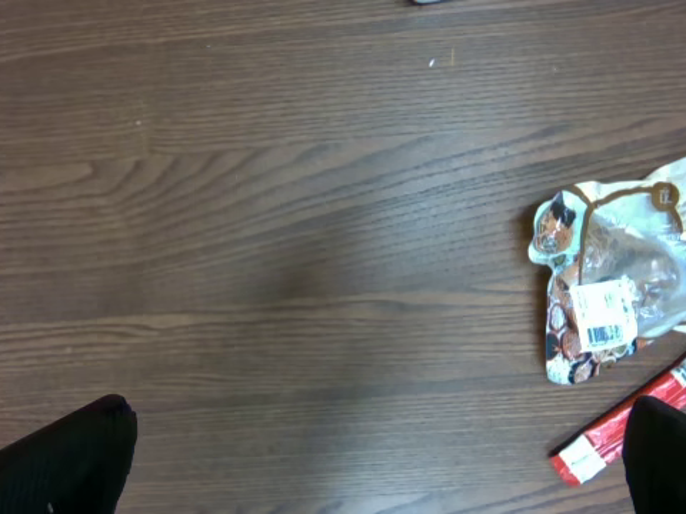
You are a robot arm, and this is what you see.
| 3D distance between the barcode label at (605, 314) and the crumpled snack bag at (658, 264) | 55 millimetres. |
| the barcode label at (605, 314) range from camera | 327 millimetres. |
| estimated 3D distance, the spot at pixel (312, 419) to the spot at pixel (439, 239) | 175 millimetres. |
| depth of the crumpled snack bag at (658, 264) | 328 millimetres. |
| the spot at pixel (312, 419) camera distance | 371 millimetres. |
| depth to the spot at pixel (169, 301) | 376 millimetres. |
